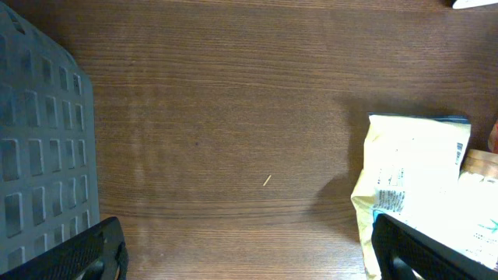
Distance from the claw tips to the grey basket at (49, 199) is estimated at 19.3 cm.
